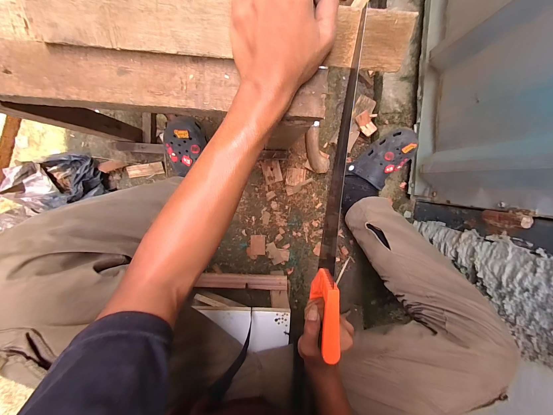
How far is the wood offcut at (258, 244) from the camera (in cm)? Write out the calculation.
Edge pixels: (257, 234), (257, 256)
Actual size ~ 6.4 cm
Size in pixels = 256 - 234 = 22 px
Focal length ~ 250 px
Distance from the camera = focal length * actual size / size in pixels = 250 * 6.4 / 22 = 72.7 cm
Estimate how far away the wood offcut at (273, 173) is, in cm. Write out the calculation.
Edge pixels: (268, 159), (274, 183)
Actual size ~ 7.2 cm
Size in pixels = sqrt((274 - 268)**2 + (183 - 159)**2) = 25 px
Distance from the camera = focal length * actual size / size in pixels = 250 * 7.2 / 25 = 72.0 cm
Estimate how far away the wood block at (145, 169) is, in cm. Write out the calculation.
Edge pixels: (126, 172), (163, 168)
Actual size ~ 10.6 cm
Size in pixels = sqrt((163 - 126)**2 + (172 - 168)**2) = 37 px
Distance from the camera = focal length * actual size / size in pixels = 250 * 10.6 / 37 = 71.6 cm
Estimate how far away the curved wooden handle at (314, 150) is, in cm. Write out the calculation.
Edge pixels: (311, 126), (325, 173)
Actual size ~ 14.1 cm
Size in pixels = sqrt((325 - 311)**2 + (173 - 126)**2) = 49 px
Distance from the camera = focal length * actual size / size in pixels = 250 * 14.1 / 49 = 71.9 cm
